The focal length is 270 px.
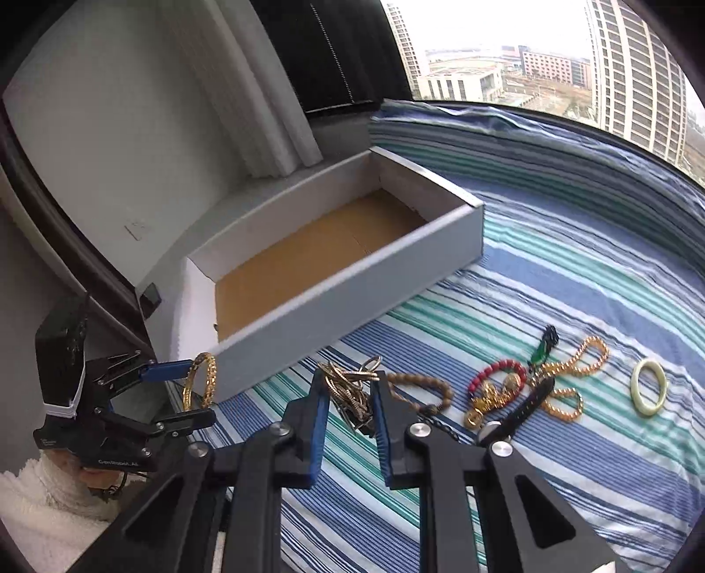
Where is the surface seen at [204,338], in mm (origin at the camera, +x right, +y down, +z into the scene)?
(-249, 62, 413)

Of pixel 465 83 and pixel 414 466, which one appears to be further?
pixel 465 83

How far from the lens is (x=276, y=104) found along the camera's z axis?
62.2 centimetres

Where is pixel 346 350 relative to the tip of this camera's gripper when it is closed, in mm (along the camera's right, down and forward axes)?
(-6, 28, 233)

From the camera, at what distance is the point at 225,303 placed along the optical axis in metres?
0.513

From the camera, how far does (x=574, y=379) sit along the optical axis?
0.232 meters

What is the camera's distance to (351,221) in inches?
20.75

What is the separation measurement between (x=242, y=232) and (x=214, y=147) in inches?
24.21

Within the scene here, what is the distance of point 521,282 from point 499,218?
0.149m

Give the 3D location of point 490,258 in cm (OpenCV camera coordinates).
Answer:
(21.5, -6.8, 37.4)

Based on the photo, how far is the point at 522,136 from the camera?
0.379 m

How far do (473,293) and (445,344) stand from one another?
8.8cm

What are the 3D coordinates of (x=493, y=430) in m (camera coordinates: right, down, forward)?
(0.146, 0.131, 0.226)

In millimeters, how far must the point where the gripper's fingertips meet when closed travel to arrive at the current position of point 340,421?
206

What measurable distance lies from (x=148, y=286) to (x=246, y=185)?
519 mm

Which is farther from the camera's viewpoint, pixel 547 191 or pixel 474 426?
pixel 547 191

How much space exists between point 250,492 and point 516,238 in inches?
18.59

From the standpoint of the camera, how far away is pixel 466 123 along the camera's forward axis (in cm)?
45.1

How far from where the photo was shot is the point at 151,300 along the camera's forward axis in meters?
0.663

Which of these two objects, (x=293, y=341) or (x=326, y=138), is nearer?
(x=293, y=341)

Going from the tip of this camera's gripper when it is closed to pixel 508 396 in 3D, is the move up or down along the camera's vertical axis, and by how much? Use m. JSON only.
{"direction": "down", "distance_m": 0.067}

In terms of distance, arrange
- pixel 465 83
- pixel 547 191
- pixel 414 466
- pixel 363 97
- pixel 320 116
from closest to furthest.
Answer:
pixel 414 466 < pixel 547 191 < pixel 465 83 < pixel 363 97 < pixel 320 116

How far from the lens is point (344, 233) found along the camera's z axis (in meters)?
0.511

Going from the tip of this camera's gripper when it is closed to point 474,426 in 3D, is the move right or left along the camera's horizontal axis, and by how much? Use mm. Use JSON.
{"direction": "right", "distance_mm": 133}

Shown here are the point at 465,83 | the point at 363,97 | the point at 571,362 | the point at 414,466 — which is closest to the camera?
the point at 414,466

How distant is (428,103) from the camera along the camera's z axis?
555 mm

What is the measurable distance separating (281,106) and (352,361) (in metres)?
0.737
